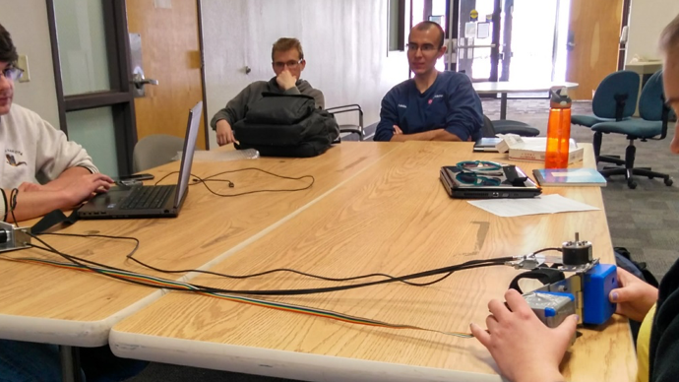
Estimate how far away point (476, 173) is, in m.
2.00
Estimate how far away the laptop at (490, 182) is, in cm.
190.5
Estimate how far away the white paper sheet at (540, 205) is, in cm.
174.3
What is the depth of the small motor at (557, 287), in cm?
100.7
